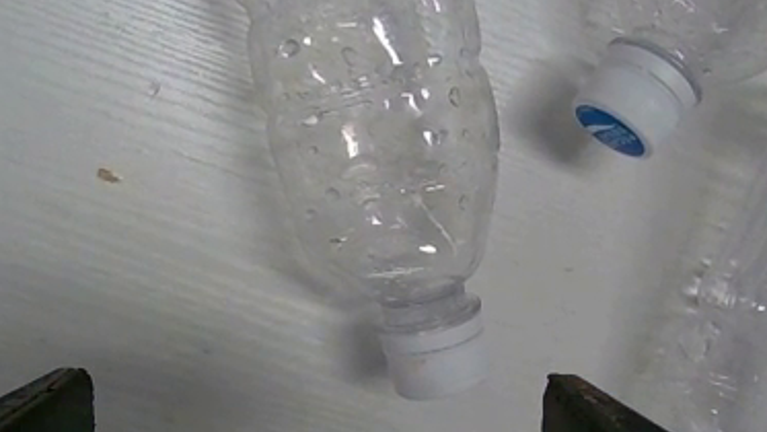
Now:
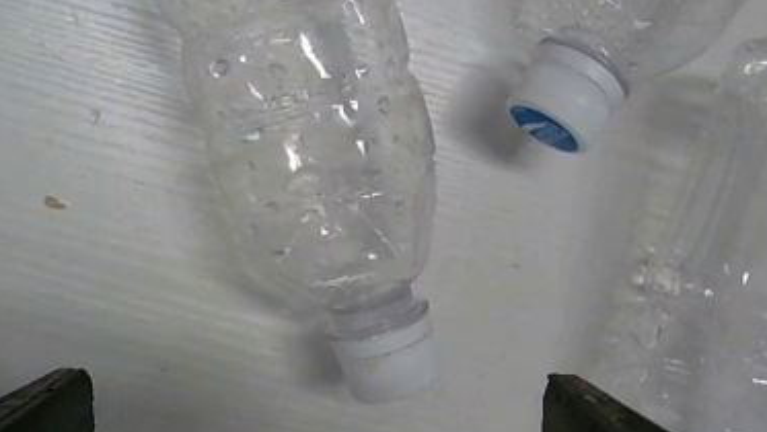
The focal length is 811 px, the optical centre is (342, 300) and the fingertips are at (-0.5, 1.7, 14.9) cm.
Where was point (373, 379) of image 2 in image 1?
[418, 375]
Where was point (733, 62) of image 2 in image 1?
out of view
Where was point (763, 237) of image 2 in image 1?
out of view
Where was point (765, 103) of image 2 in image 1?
out of view
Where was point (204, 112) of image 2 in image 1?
[267, 92]
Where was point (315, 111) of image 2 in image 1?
[384, 98]
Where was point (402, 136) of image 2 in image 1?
[470, 130]
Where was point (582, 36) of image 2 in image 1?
[658, 37]
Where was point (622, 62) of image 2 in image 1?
[696, 67]
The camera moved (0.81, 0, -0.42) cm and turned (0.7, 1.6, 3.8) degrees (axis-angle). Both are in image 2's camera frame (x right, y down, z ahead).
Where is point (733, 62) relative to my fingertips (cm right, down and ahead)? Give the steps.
Match in image 1: out of view, so can't triangulate
Estimated depth ≈ 25.9 cm
Right of the camera ≈ 12.6 cm
Down from the camera ≈ -7.7 cm
From the fingertips = (right, down, depth) − fingertips = (12.6, -7.7, 25.9) − (-0.5, 1.7, 14.9) = (13.1, -9.4, 11.0) cm
Would closing now pinch that exact spot? no
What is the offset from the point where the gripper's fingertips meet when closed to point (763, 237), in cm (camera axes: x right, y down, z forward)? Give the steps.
Match in image 1: out of view, so can't triangulate
Estimated depth ≈ 29.6 cm
Right of the camera ≈ 15.6 cm
Down from the camera ≈ -2.3 cm
From the fingertips = (right, down, depth) − fingertips = (15.6, -2.3, 29.6) − (-0.5, 1.7, 14.9) = (16.1, -4.0, 14.7) cm
Would closing now pinch that exact spot? no
